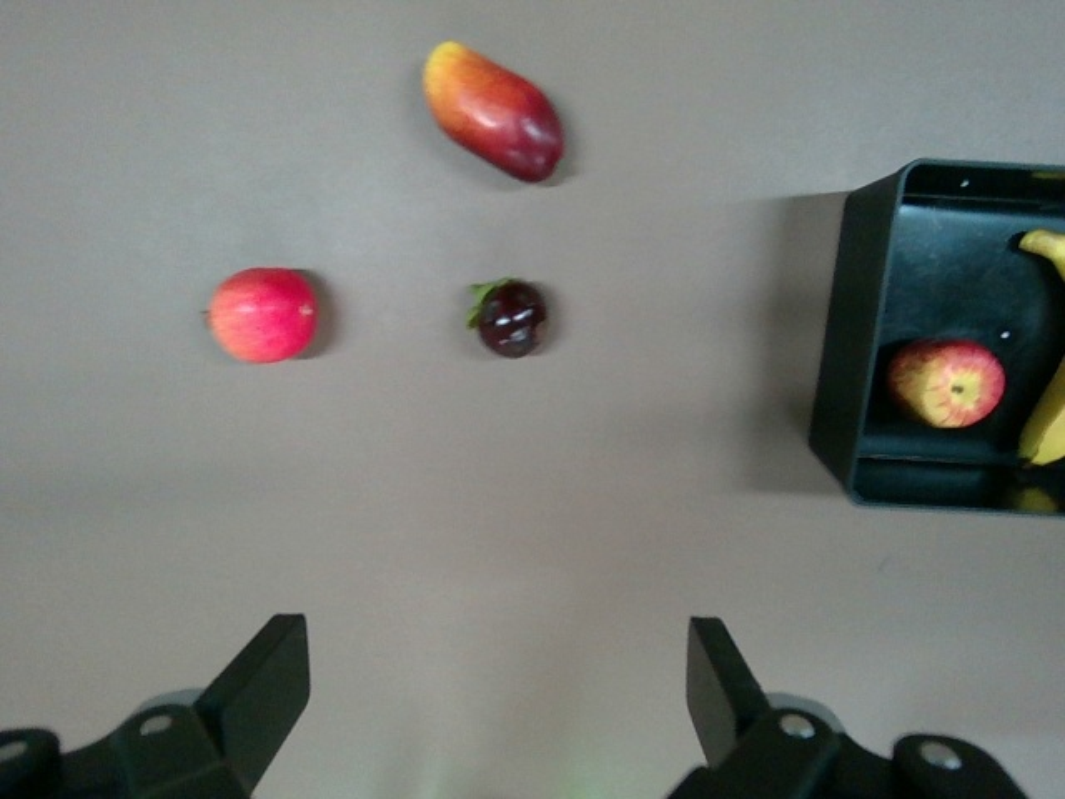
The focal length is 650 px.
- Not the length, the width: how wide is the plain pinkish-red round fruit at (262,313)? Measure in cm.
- roughly 8.2 cm
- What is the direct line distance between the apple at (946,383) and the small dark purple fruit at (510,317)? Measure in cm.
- roughly 33.5 cm
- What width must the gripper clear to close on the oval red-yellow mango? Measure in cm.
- roughly 6.3 cm
